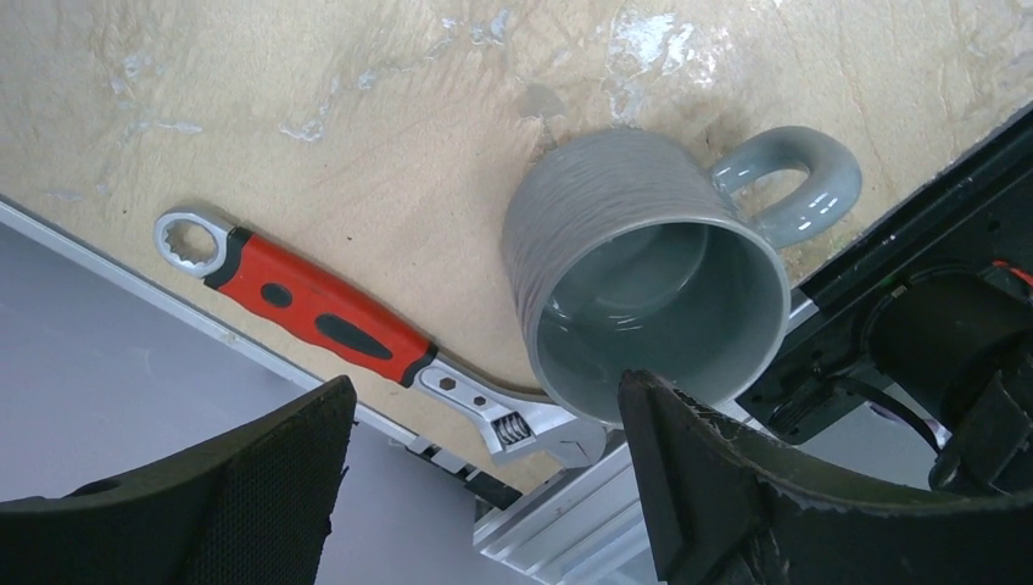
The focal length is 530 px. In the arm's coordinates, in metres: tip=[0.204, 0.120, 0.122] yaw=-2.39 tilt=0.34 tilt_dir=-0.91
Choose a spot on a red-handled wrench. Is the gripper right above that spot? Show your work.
Red-handled wrench: pixel (282, 287)
Spot straight below the gripper: (498, 253)
Error right in the image ≈ -0.099 m
Error up in the image ≈ -0.017 m
Image right, in the arm's axes = (cos(yaw), sin(yaw)) = (cos(-2.39), sin(-2.39)) = (-0.731, -0.683)
Image up, in the arm's axes = (-sin(yaw), cos(yaw)) = (0.683, -0.731)
Move = error right × image right + error up × image up = -0.099 × (-0.731, -0.683) + (-0.017) × (0.683, -0.731) = (0.061, 0.080) m
Goal = tip + move = (0.204, 0.120) + (0.061, 0.080) = (0.265, 0.200) m
Distance to move = √(0.061² + 0.080²) = 0.101 m
Lined up (within 0.02 m)? 0.101 ≥ 0.02, so no
